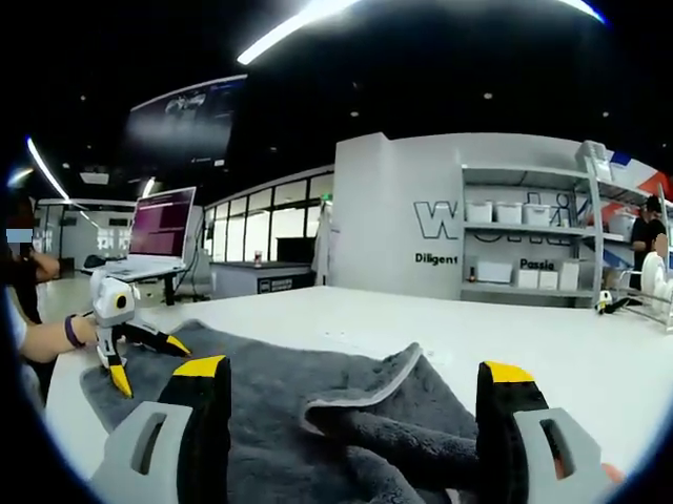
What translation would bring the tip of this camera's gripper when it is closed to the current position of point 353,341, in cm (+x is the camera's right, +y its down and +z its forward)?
(-0.2, 11.1, 32.4)

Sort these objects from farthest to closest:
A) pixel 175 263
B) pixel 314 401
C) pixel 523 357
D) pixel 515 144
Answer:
1. pixel 515 144
2. pixel 175 263
3. pixel 523 357
4. pixel 314 401

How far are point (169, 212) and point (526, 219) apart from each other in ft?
8.456

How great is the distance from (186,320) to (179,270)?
6.27 inches

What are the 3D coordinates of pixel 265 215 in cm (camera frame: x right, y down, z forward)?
(-196.0, -110.4, 486.7)

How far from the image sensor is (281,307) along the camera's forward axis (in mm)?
712

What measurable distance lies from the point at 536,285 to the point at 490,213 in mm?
872

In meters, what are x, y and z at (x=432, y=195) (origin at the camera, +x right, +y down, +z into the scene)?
(1.026, -0.831, 2.536)

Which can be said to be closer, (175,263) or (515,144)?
(175,263)

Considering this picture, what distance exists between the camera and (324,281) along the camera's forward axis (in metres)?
2.835

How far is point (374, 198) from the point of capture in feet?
8.899

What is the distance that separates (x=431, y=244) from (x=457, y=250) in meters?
0.333

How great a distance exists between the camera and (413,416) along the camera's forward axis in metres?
0.194

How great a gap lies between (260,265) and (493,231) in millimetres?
2695

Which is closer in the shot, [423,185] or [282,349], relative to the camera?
[282,349]

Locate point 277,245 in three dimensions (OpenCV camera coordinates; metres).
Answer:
(-1.514, -0.373, 4.489)

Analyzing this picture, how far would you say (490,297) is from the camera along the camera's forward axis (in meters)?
2.133

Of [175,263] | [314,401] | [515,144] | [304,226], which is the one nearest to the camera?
[314,401]

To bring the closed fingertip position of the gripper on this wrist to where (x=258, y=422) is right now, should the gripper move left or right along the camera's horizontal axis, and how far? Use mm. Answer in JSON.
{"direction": "left", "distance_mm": 106}

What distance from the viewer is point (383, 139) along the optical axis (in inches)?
104.73

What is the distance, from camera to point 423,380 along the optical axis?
0.770ft

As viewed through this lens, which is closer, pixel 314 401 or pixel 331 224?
pixel 314 401

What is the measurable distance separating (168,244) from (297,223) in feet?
12.910

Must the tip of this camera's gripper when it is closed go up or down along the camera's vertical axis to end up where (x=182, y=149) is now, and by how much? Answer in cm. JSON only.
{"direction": "up", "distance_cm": 41.2}

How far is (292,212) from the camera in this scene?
4.440 meters

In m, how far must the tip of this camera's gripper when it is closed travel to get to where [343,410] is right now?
0.076

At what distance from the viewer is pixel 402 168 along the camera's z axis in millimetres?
2722
